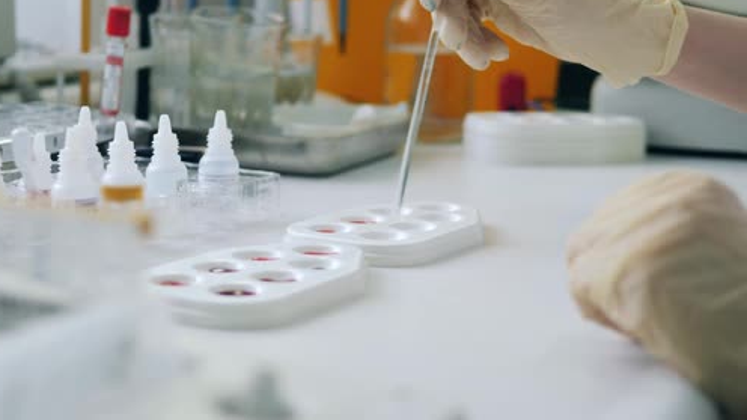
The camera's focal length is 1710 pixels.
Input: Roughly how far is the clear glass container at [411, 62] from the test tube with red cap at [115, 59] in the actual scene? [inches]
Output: 17.1 in
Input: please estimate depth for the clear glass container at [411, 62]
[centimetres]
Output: 160.7 cm
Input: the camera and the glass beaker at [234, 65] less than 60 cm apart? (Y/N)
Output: N
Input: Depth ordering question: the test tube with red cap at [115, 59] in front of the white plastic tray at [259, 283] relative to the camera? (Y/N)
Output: N
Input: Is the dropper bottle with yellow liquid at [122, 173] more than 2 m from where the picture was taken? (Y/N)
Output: N
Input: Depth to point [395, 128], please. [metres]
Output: 1.413 m
